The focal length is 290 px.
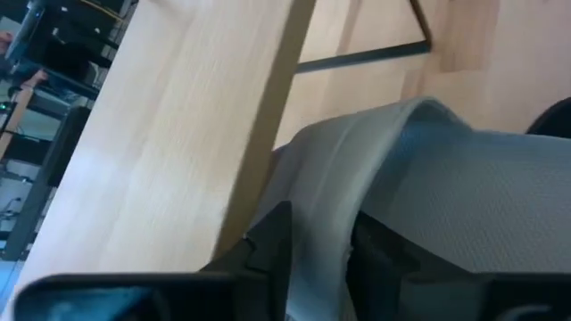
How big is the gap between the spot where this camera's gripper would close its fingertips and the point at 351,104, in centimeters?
18.8

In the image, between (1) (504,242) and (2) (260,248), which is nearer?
(2) (260,248)

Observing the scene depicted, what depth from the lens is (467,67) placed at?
22.0 cm

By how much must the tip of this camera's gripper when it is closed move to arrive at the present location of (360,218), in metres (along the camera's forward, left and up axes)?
(-0.022, -0.012, 0.002)

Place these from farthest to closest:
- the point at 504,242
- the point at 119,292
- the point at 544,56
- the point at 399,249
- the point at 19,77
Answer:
the point at 19,77
the point at 544,56
the point at 504,242
the point at 399,249
the point at 119,292

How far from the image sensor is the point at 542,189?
11.4 cm

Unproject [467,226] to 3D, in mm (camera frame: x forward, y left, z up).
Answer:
(123, -77, -27)

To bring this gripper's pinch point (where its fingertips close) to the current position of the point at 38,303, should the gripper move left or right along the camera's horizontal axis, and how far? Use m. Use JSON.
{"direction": "left", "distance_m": 0.040}

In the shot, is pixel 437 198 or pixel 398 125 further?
pixel 437 198

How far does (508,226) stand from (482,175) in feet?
0.076

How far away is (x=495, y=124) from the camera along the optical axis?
19.4 centimetres

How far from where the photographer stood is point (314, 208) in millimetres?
93

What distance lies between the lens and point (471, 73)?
0.711 feet

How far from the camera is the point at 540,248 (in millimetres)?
109

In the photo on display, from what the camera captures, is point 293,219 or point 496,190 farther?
point 496,190

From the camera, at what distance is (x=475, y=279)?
0.038 m

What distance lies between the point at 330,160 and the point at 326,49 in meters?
0.259

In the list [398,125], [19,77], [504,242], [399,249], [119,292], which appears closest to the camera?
[119,292]

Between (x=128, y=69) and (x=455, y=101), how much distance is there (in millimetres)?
228

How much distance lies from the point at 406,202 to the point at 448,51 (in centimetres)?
16.7

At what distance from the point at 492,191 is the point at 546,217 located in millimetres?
20

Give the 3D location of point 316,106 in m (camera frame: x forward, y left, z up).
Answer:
(0.300, -0.030, 0.059)

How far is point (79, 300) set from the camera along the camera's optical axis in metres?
0.035

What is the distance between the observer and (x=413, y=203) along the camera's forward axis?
132mm

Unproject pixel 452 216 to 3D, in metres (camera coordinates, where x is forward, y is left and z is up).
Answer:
(0.126, -0.072, -0.023)

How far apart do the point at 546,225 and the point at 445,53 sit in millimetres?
171

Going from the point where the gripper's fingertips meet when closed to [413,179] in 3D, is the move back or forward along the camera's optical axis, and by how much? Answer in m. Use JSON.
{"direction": "forward", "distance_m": 0.024}
